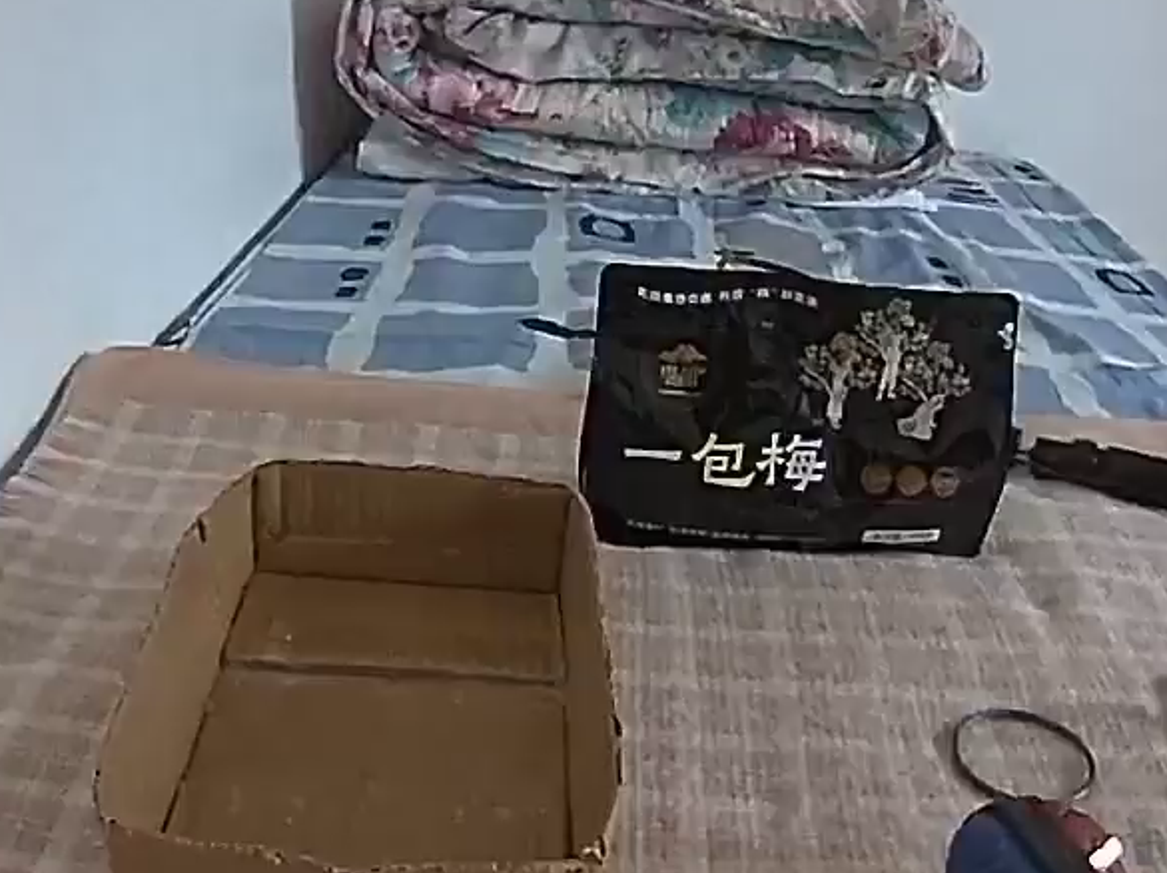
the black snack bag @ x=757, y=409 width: 14.6 cm
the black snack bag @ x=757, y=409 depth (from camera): 63.3 cm
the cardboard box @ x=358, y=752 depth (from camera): 49.4 cm
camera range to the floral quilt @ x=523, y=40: 131.9 cm
